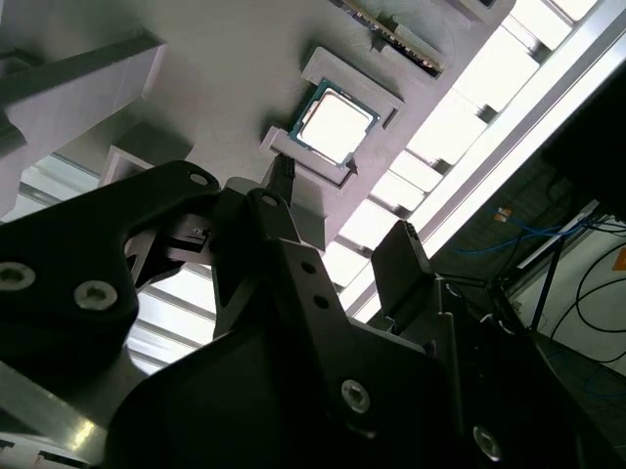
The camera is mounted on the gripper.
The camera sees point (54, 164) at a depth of 24.5 centimeters.
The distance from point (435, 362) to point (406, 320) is 3.8 centimeters.
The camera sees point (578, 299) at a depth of 125.2 centimeters.
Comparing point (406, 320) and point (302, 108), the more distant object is point (302, 108).
